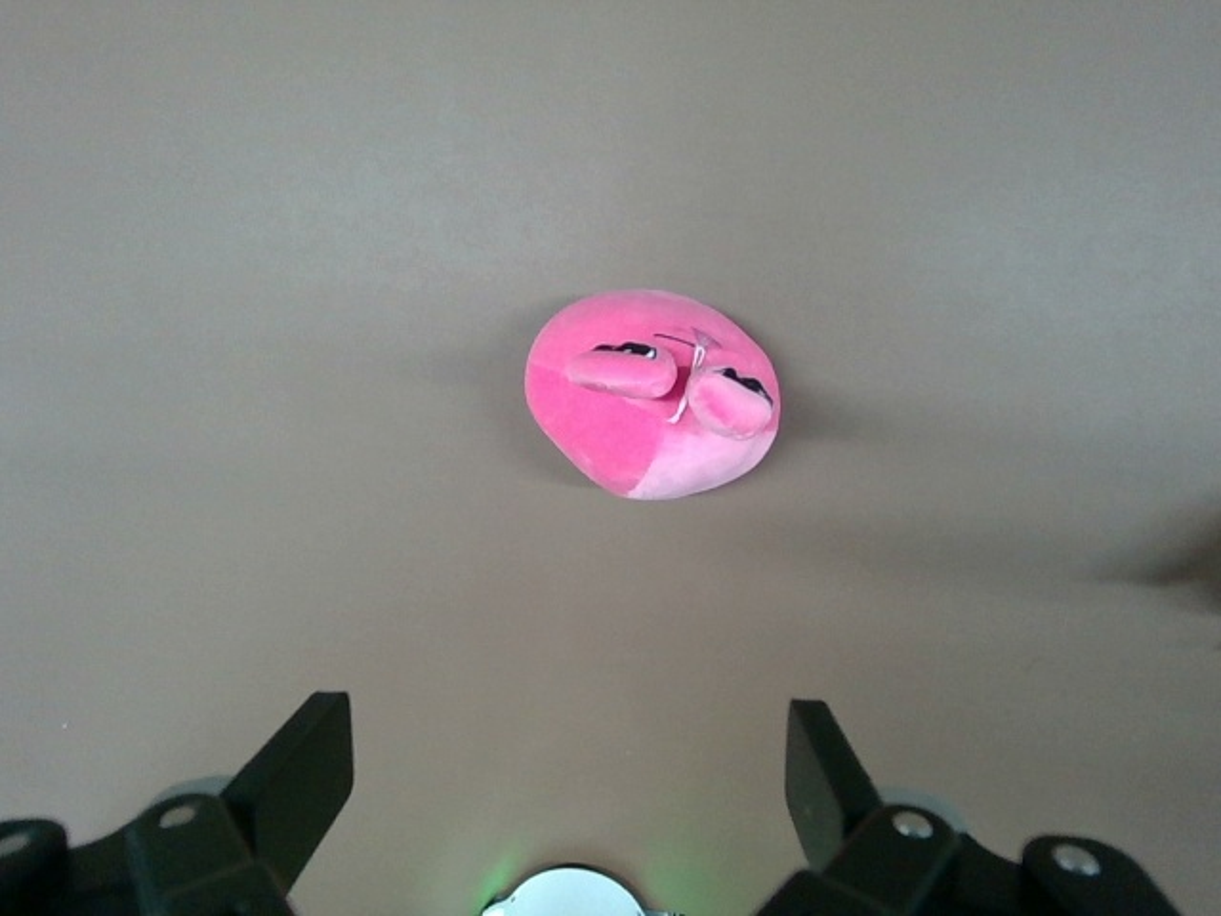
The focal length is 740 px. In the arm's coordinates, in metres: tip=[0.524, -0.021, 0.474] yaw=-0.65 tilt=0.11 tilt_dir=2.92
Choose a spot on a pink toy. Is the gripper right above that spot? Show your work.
Pink toy: at (649, 430)
Where the gripper would land: (651, 488)
Gap right in the image ≈ 0.001 m
Gap up in the image ≈ 0.042 m
Image right, in the arm's axes = (cos(yaw), sin(yaw)) = (cos(-0.65), sin(-0.65)) = (0.796, -0.605)
Image up, in the arm's axes = (-sin(yaw), cos(yaw)) = (0.605, 0.796)
Move = gap right · image right + gap up · image up = 0.001 · (0.796, -0.605) + 0.042 · (0.605, 0.796) = (0.026, 0.033) m
Goal = tip + move = (0.524, -0.021) + (0.026, 0.033) = (0.550, 0.012) m
Distance to move = √(0.026² + 0.033²) = 0.042 m
Lined up (within 0.02 m)? 0.042 ≥ 0.02, so no
